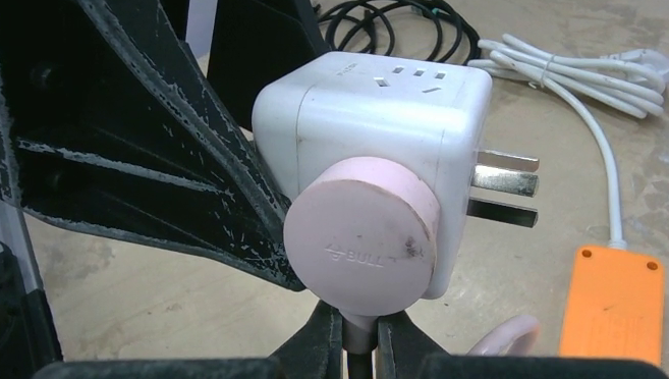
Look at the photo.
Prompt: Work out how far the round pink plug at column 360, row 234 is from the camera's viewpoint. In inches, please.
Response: around 3.9in

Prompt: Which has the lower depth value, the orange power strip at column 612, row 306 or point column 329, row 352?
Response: point column 329, row 352

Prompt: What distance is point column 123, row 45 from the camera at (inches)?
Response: around 3.7in

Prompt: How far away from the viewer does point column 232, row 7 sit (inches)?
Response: around 6.5in

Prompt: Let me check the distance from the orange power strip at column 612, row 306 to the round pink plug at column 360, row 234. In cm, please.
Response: around 21.6cm

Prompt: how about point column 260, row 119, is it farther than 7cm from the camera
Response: yes

